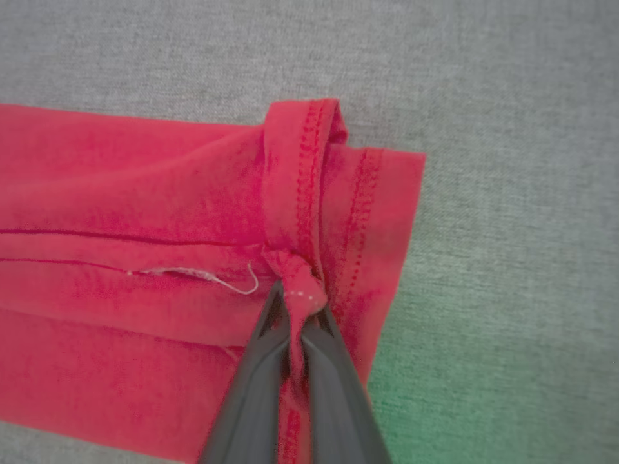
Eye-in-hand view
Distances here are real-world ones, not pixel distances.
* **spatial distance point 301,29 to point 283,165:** 7 cm
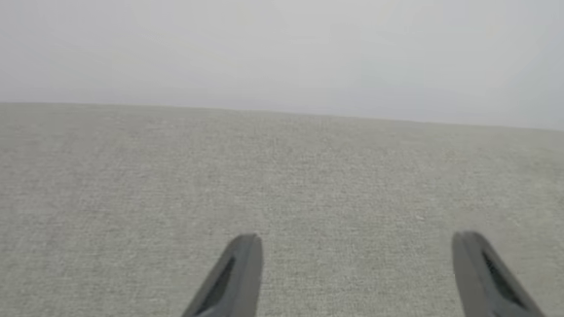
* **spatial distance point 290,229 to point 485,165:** 17 cm
